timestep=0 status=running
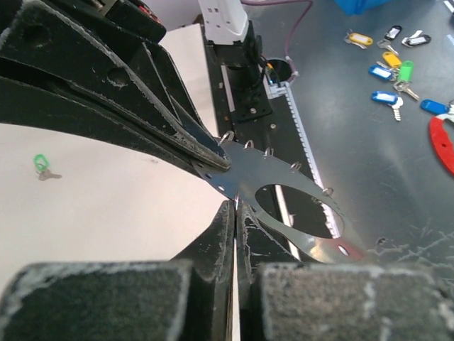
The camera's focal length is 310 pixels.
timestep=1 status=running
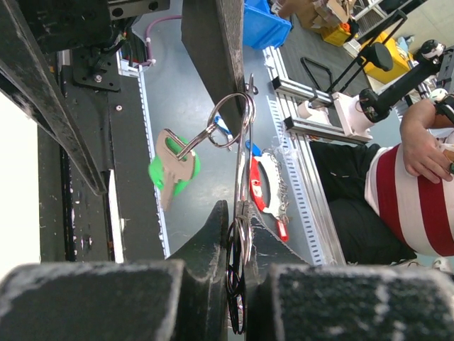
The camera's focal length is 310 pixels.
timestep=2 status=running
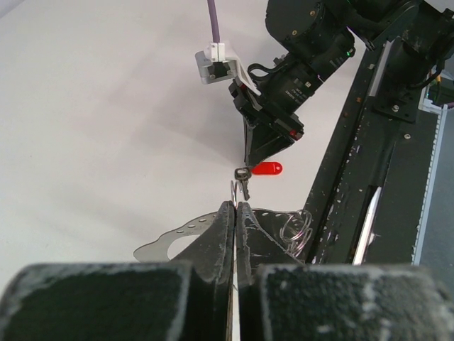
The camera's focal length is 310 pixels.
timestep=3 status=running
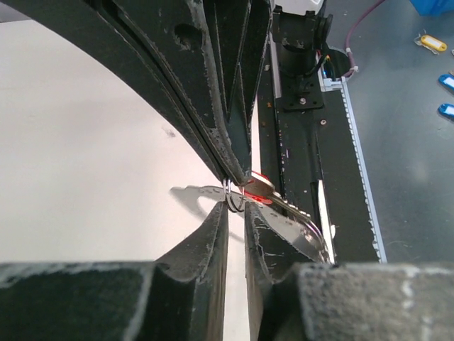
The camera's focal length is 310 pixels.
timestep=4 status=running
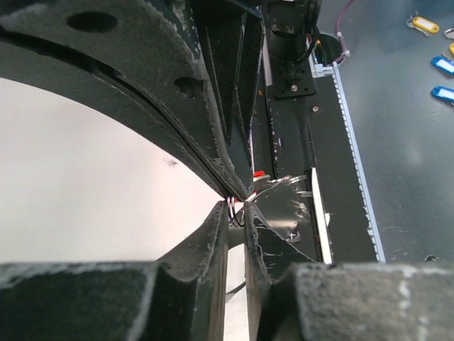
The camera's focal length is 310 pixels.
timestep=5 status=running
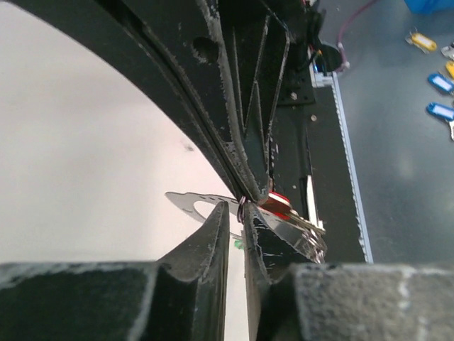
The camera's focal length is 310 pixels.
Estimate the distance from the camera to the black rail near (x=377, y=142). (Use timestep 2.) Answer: Approx. 476 mm
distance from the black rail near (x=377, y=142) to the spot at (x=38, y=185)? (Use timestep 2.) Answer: Approx. 522 mm
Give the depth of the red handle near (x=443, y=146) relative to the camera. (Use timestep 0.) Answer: Approx. 493 mm
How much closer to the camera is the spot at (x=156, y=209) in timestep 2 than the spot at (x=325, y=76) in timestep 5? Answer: 113 mm
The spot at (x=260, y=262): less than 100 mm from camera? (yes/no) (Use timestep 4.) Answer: Yes
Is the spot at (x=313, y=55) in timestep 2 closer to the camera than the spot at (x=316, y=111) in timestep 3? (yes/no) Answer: Yes
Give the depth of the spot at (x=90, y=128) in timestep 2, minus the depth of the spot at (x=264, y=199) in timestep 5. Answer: 360 mm
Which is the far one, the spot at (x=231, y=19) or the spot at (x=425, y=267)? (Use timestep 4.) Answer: The spot at (x=231, y=19)
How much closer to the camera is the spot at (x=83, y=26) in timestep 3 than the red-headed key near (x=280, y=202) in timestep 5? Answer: 91 mm
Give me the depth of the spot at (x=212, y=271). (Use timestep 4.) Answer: Approx. 69 mm
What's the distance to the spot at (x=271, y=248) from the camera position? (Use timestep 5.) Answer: Approx. 87 mm
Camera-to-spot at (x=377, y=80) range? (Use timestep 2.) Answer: Approx. 538 mm
